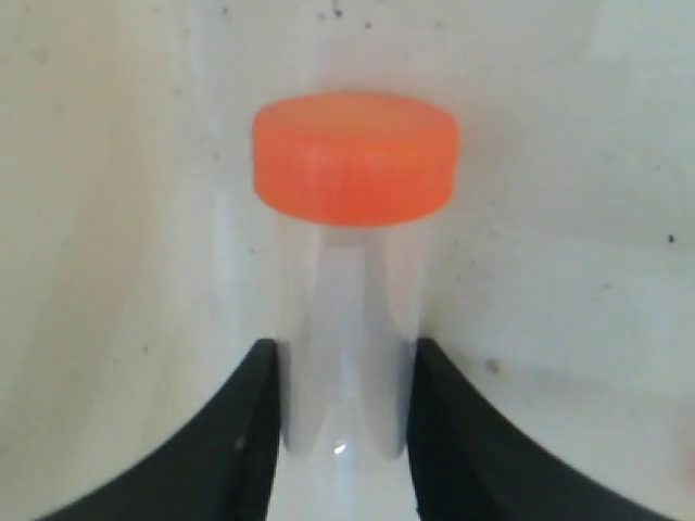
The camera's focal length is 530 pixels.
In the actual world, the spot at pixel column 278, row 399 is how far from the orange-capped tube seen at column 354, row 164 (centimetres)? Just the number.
5.6
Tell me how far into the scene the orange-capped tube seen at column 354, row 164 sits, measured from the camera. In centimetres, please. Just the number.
7.0
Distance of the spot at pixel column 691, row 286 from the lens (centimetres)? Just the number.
9.3
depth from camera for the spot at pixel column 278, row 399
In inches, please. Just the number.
4.1
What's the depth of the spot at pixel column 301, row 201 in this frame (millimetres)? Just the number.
73
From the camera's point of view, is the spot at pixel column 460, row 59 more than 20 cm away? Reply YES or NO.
NO
